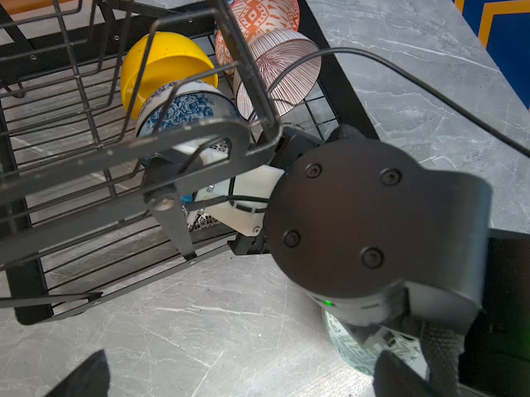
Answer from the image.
State whether the blue-white floral bowl at x=188, y=108 appears left or right of the gripper.
=> left
How far off are the gripper fingertips from the orange-white bowl at x=265, y=12? Give it in cm. Roughly is fine. Say it as you would aloud.
=> thirty-seven centimetres
tool tip to the yellow bowl at x=166, y=63, in tool frame
Give it in cm. Roughly is fine. Say it as you would aloud.
=> left by seven centimetres, up by nine centimetres, forward by twenty-five centimetres
If the hand keeps moving straight where it points, how far until the fingertips are level with the blue-white floral bowl at x=188, y=108? Give it in cm. Roughly is fine. Say it as you would aloud.
=> twenty-one centimetres
